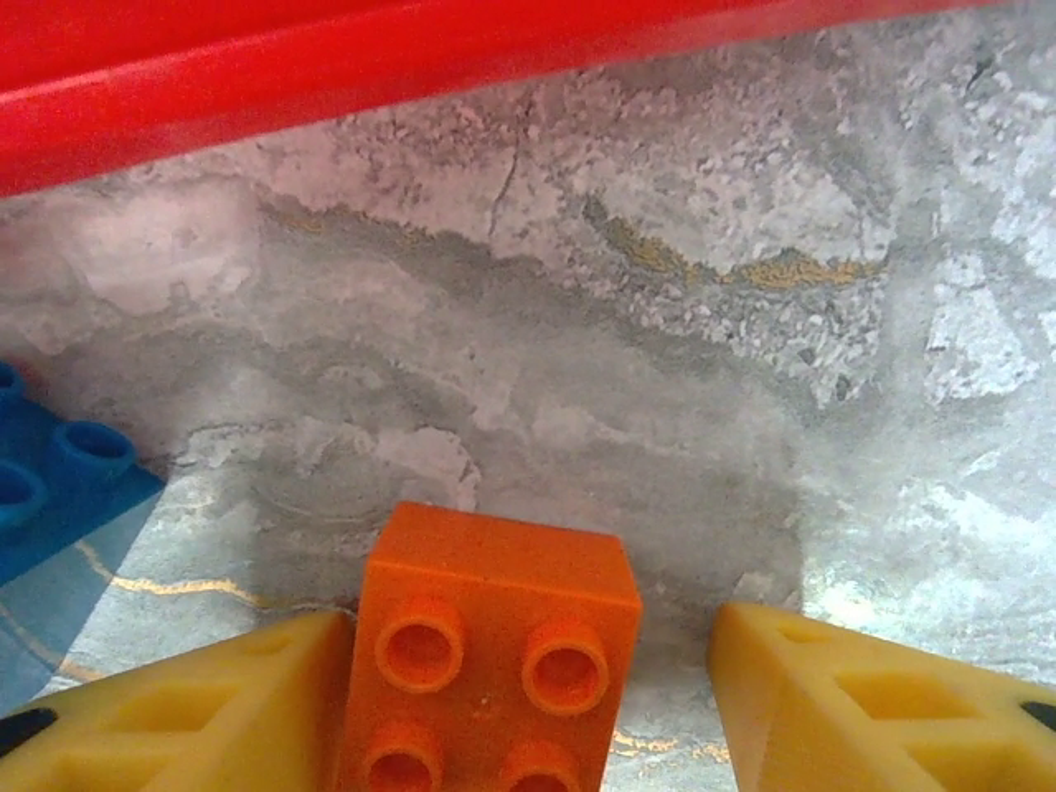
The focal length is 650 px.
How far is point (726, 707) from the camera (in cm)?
8.9
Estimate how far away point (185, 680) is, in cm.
7.1
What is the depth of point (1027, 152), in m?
0.081
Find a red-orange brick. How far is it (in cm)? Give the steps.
Position in the image: (495, 636)
Edges: (355, 644), (624, 685)
Span in the image = sqrt((624 - 355)^2 + (685 - 644)^2) = 272 px
Real span: about 3.1 cm
Distance from the camera = focal length * real span / span in the image = 650 * 3.1 / 272 = 7.4 cm
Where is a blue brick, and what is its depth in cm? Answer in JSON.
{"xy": [60, 479], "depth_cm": 7.7}
